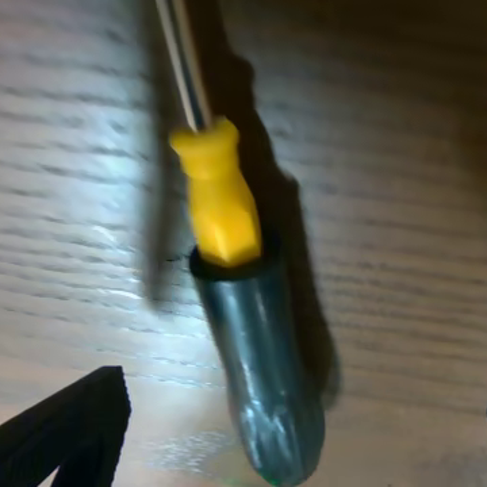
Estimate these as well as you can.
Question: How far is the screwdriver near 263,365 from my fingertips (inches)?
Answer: 0.5 in.

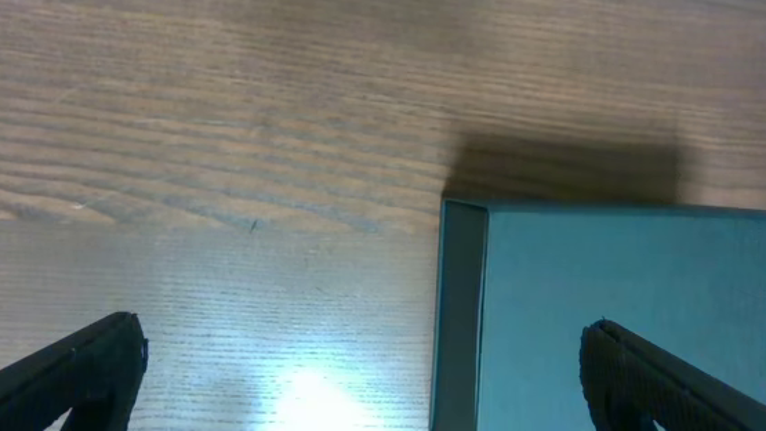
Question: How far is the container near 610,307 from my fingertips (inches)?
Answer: 8.8 in.

